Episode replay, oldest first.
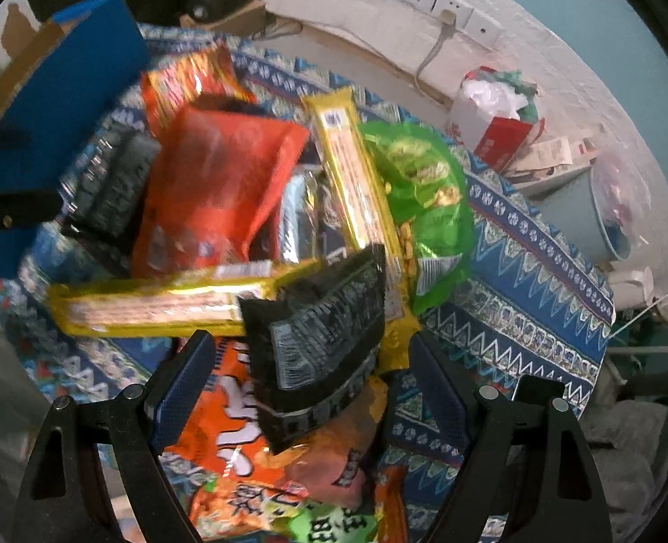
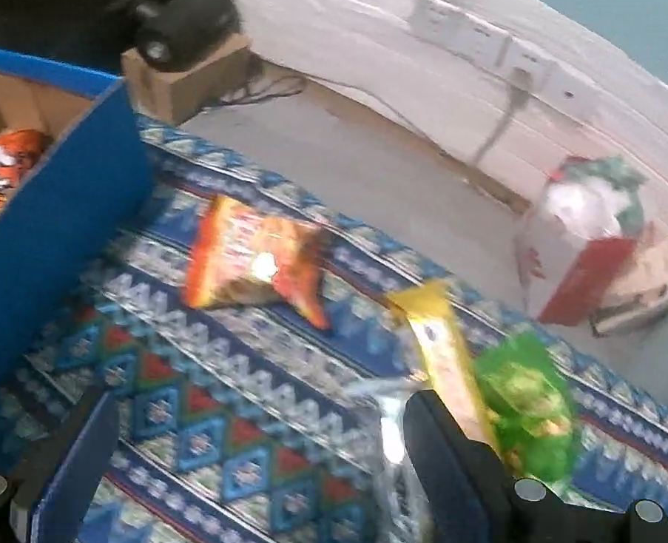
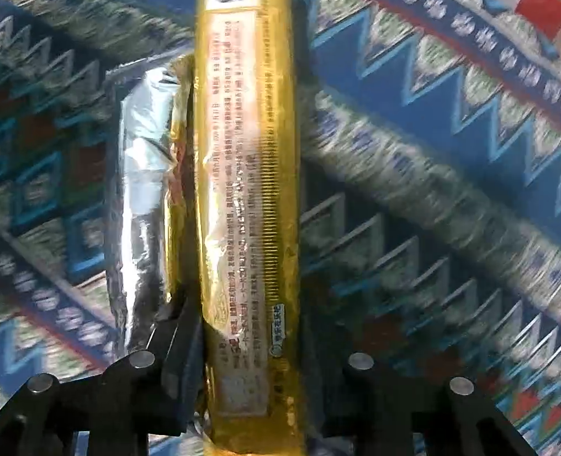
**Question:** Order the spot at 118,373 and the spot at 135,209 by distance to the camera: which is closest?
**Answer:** It's the spot at 118,373.

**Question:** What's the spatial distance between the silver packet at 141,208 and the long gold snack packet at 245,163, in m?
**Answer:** They're about 0.038 m apart.

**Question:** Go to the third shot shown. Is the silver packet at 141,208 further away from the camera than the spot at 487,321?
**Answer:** no

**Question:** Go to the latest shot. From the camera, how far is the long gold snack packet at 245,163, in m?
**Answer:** It's 0.104 m away.

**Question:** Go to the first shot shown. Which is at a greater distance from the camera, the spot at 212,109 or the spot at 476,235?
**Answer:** The spot at 476,235 is the more distant one.

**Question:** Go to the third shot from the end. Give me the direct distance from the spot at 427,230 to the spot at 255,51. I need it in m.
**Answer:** The distance is about 0.215 m.

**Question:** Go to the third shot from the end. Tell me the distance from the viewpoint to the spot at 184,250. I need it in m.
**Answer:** The spot at 184,250 sits about 0.153 m away.

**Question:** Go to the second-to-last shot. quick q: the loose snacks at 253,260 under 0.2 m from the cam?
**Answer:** no

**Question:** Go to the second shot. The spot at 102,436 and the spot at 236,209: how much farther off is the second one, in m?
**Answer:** The spot at 236,209 sits 0.213 m further back.

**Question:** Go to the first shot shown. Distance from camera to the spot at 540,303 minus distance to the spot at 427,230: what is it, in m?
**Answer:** 0.055 m more distance.

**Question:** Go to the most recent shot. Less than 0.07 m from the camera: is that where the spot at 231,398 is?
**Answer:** no

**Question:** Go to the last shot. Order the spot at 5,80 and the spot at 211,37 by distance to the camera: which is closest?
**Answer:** The closer one is the spot at 211,37.

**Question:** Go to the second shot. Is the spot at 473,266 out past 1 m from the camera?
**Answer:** no

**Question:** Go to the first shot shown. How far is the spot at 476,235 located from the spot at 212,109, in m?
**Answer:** About 0.228 m, straight-line.

